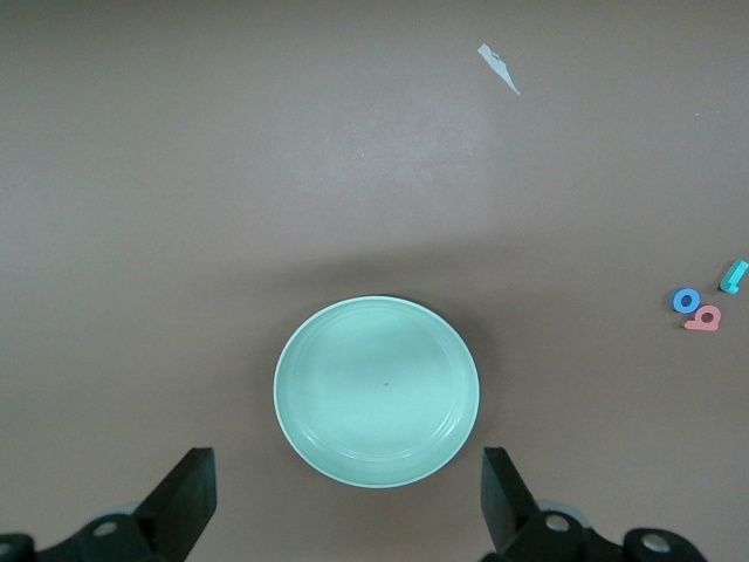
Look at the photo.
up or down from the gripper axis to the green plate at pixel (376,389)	down
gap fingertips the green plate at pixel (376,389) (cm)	29.4
